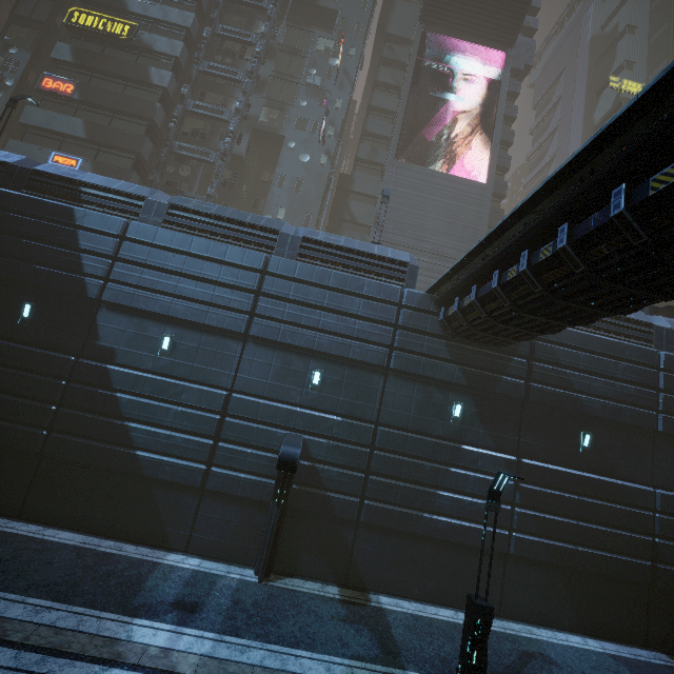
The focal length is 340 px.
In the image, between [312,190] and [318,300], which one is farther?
[312,190]

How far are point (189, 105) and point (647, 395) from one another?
35572 mm

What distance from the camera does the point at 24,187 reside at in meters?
14.5

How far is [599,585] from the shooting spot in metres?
13.3

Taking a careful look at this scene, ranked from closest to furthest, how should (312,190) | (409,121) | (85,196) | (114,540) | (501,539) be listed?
1. (114,540)
2. (501,539)
3. (85,196)
4. (312,190)
5. (409,121)

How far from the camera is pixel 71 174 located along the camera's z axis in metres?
15.0

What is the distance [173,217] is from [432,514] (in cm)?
1641

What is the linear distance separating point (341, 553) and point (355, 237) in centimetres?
2451

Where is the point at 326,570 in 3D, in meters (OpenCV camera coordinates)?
(-0.37, 8.70, 12.56)

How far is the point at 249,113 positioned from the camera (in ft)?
98.0

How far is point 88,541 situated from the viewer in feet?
38.1

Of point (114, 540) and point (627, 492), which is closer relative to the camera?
point (114, 540)

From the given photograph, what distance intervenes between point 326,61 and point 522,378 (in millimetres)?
33674

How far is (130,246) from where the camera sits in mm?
13922

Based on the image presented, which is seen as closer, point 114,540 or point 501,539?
point 114,540

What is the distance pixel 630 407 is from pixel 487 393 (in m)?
6.36

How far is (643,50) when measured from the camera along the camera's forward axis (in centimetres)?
4469

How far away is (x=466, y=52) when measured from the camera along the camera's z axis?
51531 mm

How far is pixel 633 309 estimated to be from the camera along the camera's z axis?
850cm

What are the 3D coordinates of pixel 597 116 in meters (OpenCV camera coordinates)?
(36.28, -30.71, 46.91)

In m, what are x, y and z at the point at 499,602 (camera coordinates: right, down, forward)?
(6.28, 10.27, 13.02)

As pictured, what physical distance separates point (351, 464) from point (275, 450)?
118 inches

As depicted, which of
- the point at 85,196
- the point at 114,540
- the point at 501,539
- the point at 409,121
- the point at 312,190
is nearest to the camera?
the point at 114,540
